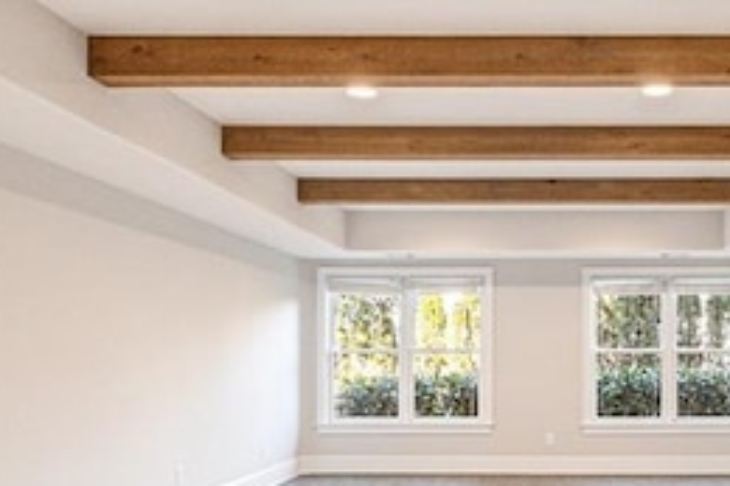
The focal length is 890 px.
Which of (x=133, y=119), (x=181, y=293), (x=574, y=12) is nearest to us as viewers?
(x=574, y=12)

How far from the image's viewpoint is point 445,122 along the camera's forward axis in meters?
5.76

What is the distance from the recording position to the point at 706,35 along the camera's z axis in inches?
162

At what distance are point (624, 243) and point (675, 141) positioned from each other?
279 cm

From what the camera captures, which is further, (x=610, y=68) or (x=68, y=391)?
(x=68, y=391)

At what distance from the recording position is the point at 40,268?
4.94 meters

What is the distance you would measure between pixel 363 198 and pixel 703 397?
14.2 feet

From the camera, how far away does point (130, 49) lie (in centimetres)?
439

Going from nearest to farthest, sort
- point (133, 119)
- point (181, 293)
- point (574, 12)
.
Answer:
point (574, 12) → point (133, 119) → point (181, 293)

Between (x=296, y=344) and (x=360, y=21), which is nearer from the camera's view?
(x=360, y=21)

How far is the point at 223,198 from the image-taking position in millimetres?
6116

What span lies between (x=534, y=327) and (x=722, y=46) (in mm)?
5265

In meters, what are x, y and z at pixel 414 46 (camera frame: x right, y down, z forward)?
(0.24, -0.88, 4.25)

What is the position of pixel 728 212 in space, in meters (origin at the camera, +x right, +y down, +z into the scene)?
(3.34, -0.27, 8.03)

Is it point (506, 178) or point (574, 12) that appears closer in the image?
point (574, 12)

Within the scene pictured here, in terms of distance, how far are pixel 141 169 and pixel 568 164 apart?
9.54 feet

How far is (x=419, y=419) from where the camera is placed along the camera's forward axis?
916 centimetres

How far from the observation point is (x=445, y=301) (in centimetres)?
932

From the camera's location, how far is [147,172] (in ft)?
17.6

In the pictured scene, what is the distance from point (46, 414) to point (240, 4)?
8.02 feet

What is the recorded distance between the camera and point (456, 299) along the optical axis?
9.30 meters

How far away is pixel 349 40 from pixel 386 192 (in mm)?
3106

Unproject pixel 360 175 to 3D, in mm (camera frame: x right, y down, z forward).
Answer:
(-16, -510, 7285)
